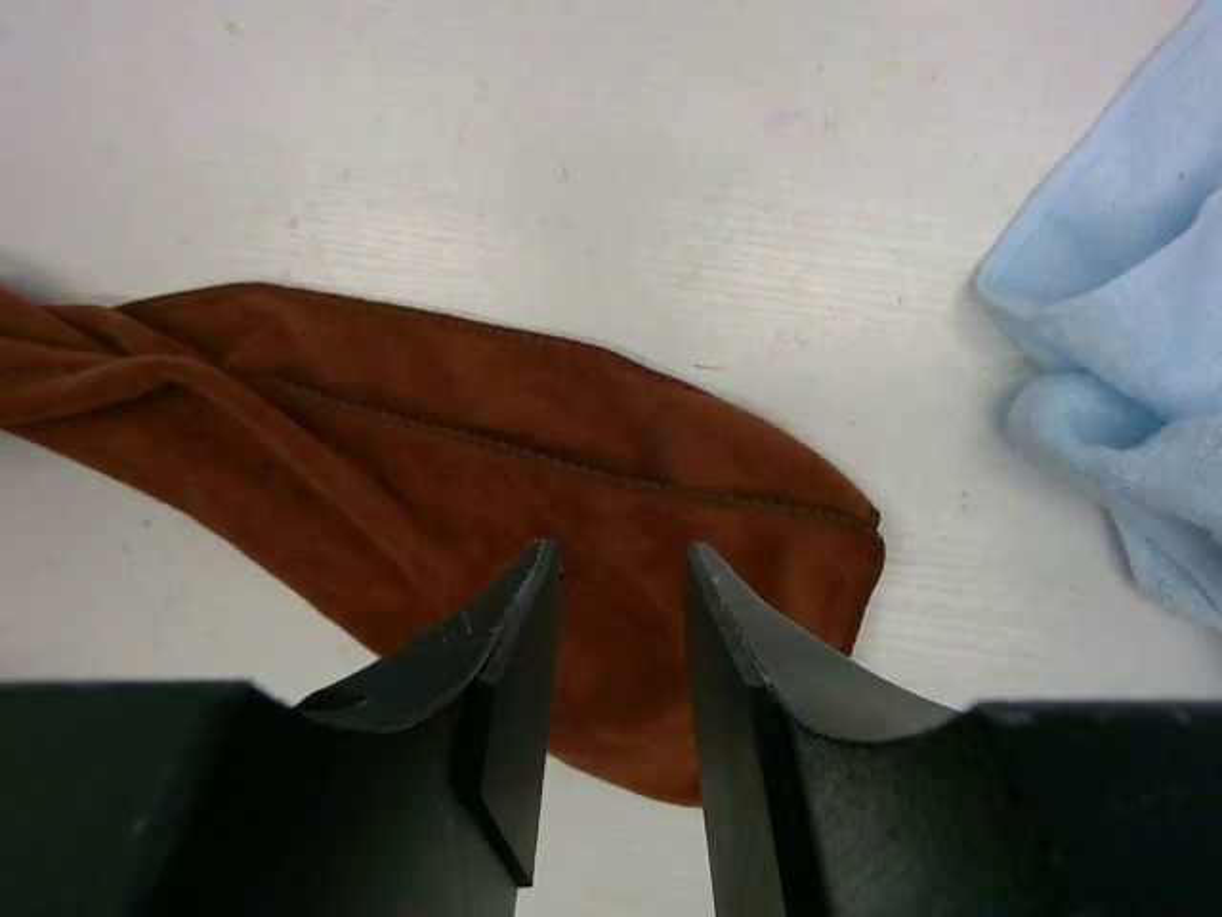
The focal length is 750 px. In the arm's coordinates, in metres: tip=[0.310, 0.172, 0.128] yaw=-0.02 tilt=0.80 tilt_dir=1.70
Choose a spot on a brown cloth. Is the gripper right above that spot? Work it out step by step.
Brown cloth: at (379, 449)
Going straight down, the gripper lands at: (670, 496)
Error right in the image ≈ -0.101 m
Error up in the image ≈ 0.015 m
Image right, in the arm's axes = (cos(yaw), sin(yaw)) = (cos(-0.02), sin(-0.02)) = (1.000, -0.020)
Image up, in the arm's axes = (-sin(yaw), cos(yaw)) = (0.020, 1.000)
Move = error right × image right + error up × image up = -0.101 × (1.000, -0.020) + 0.015 × (0.020, 1.000) = (-0.101, 0.017) m
Goal = tip + move = (0.310, 0.172) + (-0.101, 0.017) = (0.209, 0.189) m
Length of the move = √((-0.101)² + 0.017²) = 0.102 m
Lined up (within 0.02 m)? 0.102 ≥ 0.02, so no
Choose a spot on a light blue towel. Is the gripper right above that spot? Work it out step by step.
Light blue towel: at (1093, 297)
Going straight down, the gripper lands at: (670, 496)
Error right in the image ≈ 0.115 m
Error up in the image ≈ 0.059 m
Image right, in the arm's axes = (cos(yaw), sin(yaw)) = (cos(-0.02), sin(-0.02)) = (1.000, -0.020)
Image up, in the arm's axes = (-sin(yaw), cos(yaw)) = (0.020, 1.000)
Move = error right × image right + error up × image up = 0.115 × (1.000, -0.020) + 0.059 × (0.020, 1.000) = (0.116, 0.057) m
Goal = tip + move = (0.310, 0.172) + (0.116, 0.057) = (0.426, 0.229) m
Length of the move = √(0.116² + 0.057²) = 0.129 m
Lined up (within 0.02 m)? 0.129 ≥ 0.02, so no
